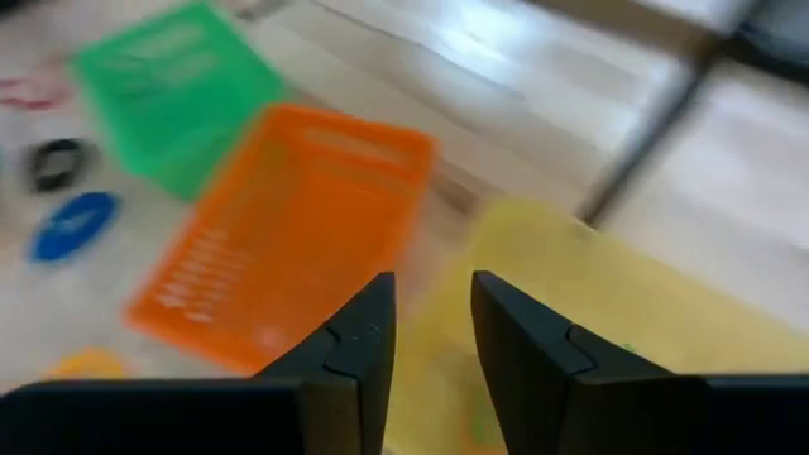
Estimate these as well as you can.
Question: In a left-right mirrored copy of this photo, which side shows the yellow tray at (700,334), right or left?
Answer: left

Question: Suppose the picture is rotated 270 degrees counterclockwise. Is the yellow tray at (700,334) then in the bottom or top half?
Answer: bottom

